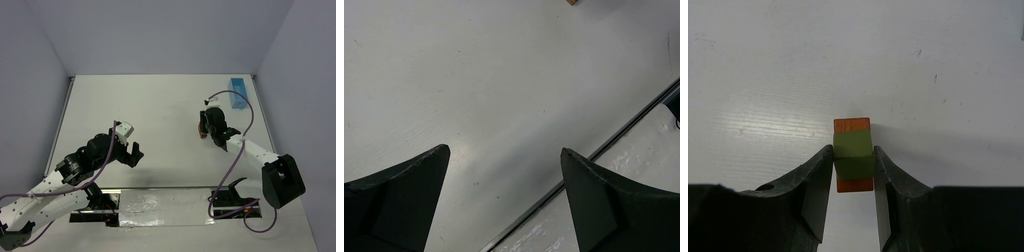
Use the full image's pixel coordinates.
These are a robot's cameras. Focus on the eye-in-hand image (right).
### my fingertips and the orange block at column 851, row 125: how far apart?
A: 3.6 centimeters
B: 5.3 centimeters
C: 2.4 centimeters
C

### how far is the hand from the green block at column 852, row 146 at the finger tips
0.4 centimeters

